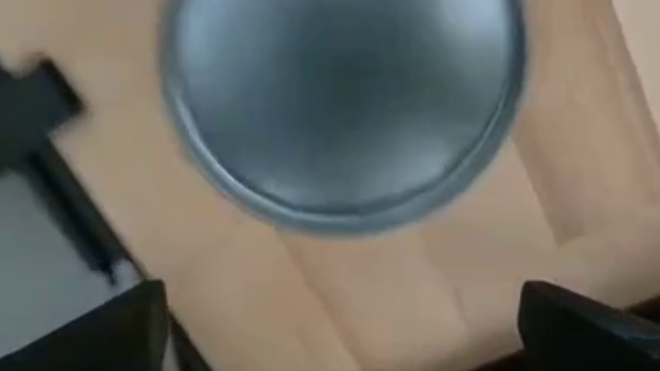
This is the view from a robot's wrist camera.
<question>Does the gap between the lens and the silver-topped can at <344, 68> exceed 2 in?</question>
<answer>Yes</answer>
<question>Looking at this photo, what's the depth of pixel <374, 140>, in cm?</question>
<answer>Roughly 10.5 cm</answer>
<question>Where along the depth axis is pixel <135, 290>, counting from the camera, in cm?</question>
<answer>Roughly 9.7 cm</answer>
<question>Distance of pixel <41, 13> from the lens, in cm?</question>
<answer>Roughly 19.2 cm</answer>
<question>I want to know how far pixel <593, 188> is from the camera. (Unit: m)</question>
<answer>Roughly 0.211 m</answer>
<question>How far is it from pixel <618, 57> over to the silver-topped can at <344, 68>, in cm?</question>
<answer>Roughly 13.5 cm</answer>
